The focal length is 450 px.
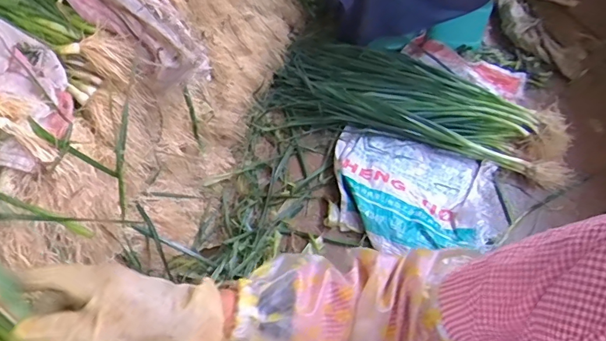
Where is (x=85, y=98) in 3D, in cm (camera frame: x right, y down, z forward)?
(-31.0, -10.2, 64.0)

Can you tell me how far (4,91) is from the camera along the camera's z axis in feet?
1.810

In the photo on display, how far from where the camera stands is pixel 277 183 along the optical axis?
115.9 centimetres

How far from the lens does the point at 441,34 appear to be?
5.094 ft

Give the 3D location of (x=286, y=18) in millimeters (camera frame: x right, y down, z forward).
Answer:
(-51, -481, 1420)

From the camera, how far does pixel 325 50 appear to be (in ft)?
4.857

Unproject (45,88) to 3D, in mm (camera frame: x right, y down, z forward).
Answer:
(-340, -108, 592)

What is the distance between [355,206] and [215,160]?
14.44 inches

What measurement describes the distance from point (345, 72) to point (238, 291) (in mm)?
1120

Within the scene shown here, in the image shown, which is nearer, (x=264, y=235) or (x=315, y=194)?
(x=264, y=235)

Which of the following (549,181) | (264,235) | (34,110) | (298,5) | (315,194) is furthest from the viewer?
(298,5)

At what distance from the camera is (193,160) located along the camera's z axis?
3.385 feet

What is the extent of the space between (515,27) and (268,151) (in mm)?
1123

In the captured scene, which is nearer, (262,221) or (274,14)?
(262,221)

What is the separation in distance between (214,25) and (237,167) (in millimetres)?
356

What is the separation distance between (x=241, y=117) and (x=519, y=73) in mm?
1035

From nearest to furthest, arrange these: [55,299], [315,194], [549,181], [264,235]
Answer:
[55,299] → [264,235] → [315,194] → [549,181]

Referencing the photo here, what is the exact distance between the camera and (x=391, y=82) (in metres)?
1.352

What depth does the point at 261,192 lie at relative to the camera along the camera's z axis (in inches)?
44.66

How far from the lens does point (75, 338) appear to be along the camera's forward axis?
1.113 feet

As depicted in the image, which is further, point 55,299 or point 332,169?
point 332,169

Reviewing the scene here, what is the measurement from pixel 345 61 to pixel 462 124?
42.2cm

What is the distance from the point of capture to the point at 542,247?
0.323 m
